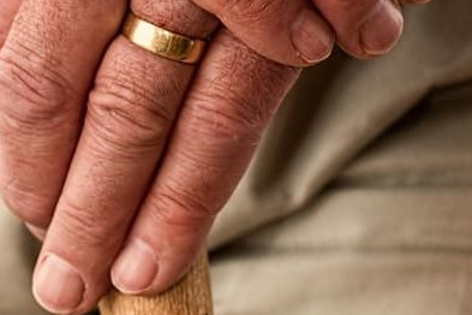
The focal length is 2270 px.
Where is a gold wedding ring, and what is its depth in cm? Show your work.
Location: (162, 41)
Edges: (123, 25), (202, 54)
Size in pixels = sqrt((202 - 123)**2 + (54 - 25)**2) = 84 px
Actual size ~ 2.2 cm
Distance = focal length * actual size / size in pixels = 2270 * 2.2 / 84 = 59.5 cm
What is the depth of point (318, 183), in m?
0.668
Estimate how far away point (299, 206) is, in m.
0.671
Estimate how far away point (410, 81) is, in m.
0.665
